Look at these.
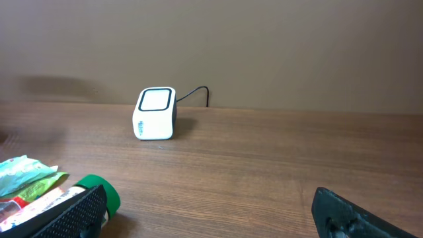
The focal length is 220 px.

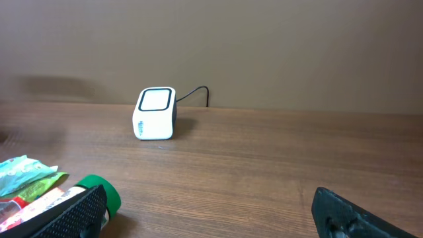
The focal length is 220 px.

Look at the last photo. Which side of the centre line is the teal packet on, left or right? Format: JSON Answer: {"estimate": "left"}
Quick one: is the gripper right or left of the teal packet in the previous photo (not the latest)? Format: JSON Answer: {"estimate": "right"}
